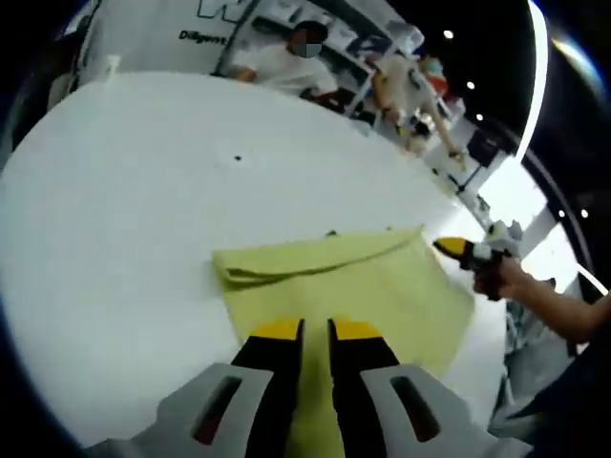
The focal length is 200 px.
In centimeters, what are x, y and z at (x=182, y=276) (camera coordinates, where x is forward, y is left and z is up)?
(15.0, 11.2, -4.0)

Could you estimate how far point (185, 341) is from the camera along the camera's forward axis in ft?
0.369

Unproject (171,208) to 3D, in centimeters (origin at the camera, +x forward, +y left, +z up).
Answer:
(19.4, 16.0, 2.6)

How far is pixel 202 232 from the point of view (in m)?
0.201

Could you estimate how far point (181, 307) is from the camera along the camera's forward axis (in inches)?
5.13

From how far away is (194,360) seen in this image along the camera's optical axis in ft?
0.346

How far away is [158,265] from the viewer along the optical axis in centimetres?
14.1

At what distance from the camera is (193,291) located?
0.147m

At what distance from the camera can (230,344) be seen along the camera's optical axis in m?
0.132

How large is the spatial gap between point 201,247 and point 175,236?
3.2 centimetres

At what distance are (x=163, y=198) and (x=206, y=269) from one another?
11.1 centimetres

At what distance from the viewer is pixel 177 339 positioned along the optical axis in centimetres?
10.9

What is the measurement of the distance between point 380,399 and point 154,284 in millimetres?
172

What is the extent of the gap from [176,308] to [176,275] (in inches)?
1.28

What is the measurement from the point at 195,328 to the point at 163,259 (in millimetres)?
71

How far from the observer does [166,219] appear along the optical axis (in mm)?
180

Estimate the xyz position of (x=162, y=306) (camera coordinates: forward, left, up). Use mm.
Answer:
(119, 115, -59)
